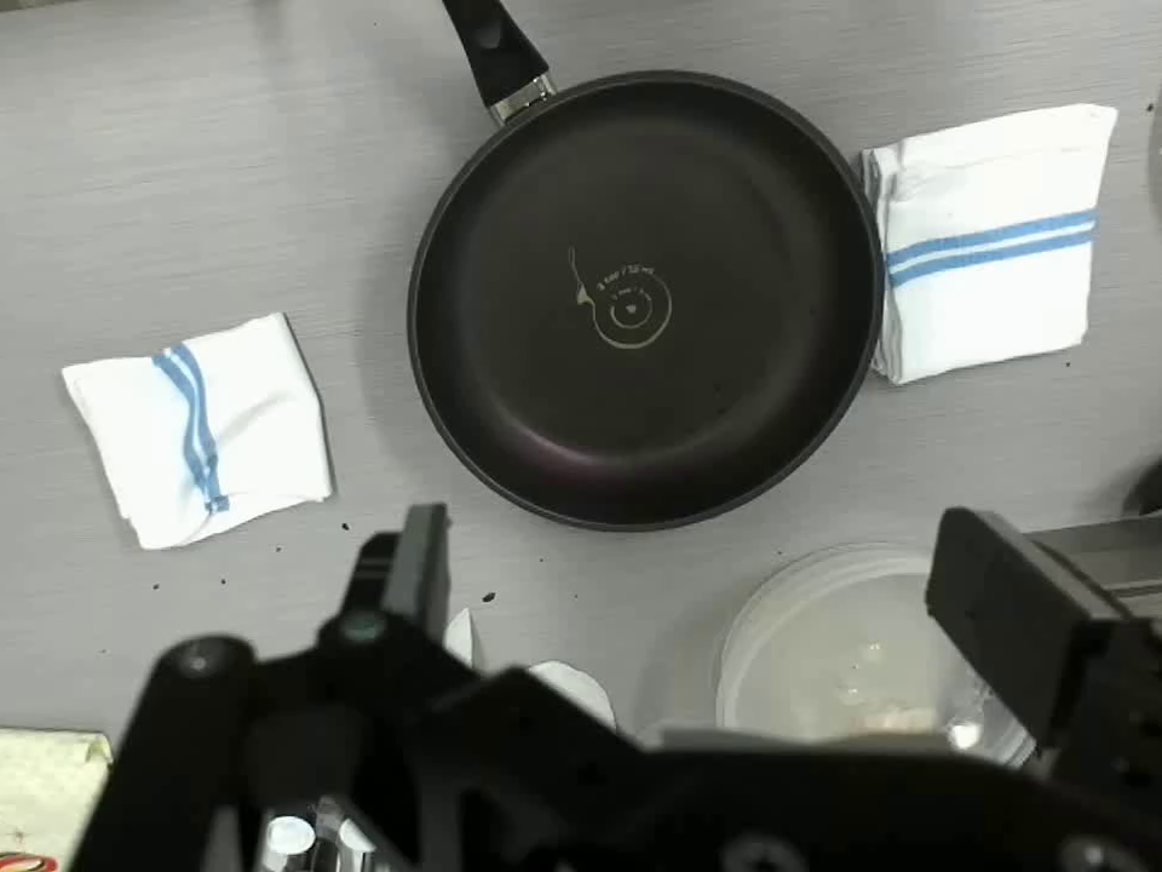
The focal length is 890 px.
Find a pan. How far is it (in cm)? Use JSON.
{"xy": [650, 274], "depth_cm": 62.0}
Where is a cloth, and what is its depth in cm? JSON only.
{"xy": [199, 413], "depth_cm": 65.7}
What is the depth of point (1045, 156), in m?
0.59
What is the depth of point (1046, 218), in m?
0.60
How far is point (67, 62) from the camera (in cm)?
55.9
